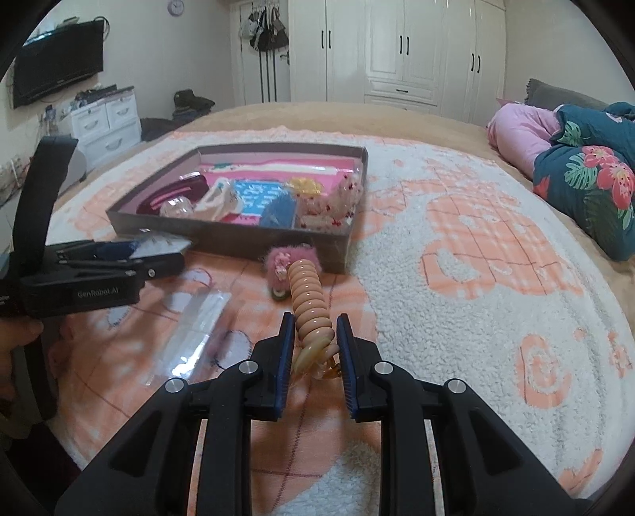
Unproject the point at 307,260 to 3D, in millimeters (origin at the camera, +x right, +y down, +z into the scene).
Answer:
(-4, 0, 149)

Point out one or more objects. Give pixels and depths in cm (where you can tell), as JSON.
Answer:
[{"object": "box", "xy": [222, 234], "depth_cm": 19.4}, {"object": "pink fuzzy clip", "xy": [290, 258]}, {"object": "clear empty sleeve", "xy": [199, 330]}, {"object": "beige spiral hair tie", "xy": [310, 302]}]

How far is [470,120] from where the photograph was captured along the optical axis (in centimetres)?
193.1

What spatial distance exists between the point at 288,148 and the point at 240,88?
336.8 cm

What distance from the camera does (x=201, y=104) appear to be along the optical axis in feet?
6.01

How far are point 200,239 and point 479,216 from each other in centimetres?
32.6

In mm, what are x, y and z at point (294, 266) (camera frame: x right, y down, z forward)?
(-12, 4, 146)

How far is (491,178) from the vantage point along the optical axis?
383 millimetres

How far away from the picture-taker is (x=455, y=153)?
19.69 inches

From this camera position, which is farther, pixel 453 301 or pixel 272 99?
pixel 272 99

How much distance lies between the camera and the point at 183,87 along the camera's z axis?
1.80 m

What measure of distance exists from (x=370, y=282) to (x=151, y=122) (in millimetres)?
1964

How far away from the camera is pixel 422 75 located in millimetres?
1781

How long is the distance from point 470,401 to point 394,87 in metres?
2.76

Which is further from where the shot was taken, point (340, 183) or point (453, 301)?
point (340, 183)

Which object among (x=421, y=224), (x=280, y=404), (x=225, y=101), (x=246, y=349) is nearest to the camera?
(x=280, y=404)

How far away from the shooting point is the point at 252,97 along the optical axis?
2.75 m

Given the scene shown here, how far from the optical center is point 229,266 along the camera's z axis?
202 mm
